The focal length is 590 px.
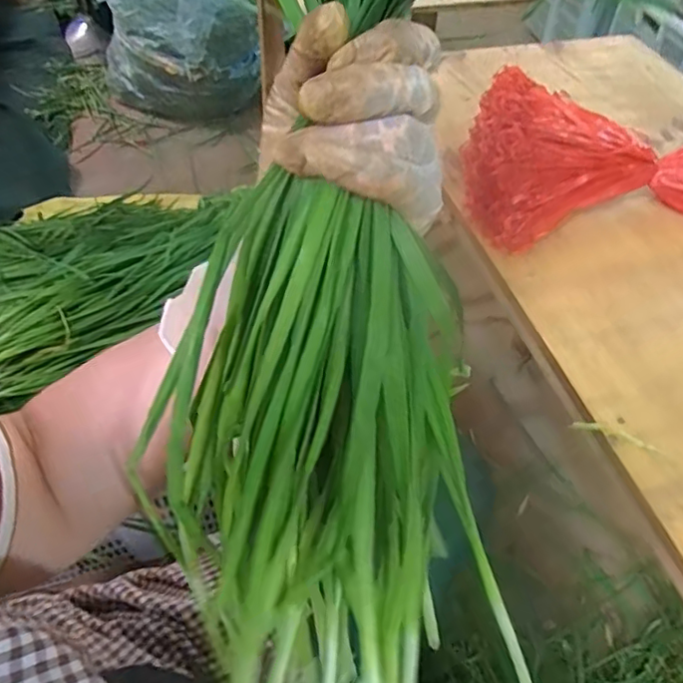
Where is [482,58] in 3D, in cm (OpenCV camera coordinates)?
(20.7, -41.7, 85.5)

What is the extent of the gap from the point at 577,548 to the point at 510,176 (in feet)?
2.388

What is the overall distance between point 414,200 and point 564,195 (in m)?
0.410

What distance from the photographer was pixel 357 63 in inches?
8.63

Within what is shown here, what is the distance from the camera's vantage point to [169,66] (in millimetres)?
1669

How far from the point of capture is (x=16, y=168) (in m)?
1.527

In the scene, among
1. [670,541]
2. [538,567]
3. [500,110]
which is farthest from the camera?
[538,567]

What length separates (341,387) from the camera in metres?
0.239

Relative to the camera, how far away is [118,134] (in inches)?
68.28

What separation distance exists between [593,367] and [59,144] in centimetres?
163.5

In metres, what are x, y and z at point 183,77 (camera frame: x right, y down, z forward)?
(-0.449, -0.757, 1.679)

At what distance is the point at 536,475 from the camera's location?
1.088 m

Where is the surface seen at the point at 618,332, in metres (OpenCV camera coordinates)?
(0.248, -0.009, 0.522)

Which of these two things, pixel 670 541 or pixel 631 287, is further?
pixel 631 287

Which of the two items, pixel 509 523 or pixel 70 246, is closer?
pixel 70 246

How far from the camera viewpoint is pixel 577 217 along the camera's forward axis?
60.5 centimetres

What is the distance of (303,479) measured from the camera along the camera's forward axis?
0.242 metres

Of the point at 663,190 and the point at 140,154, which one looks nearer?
the point at 663,190

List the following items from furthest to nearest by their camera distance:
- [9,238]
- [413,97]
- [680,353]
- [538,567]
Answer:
[538,567]
[9,238]
[680,353]
[413,97]

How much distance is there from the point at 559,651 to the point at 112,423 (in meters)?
0.844

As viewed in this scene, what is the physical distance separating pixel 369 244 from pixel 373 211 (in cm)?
1.4

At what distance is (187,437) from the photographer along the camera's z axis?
10.91 inches

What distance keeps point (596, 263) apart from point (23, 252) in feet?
2.393
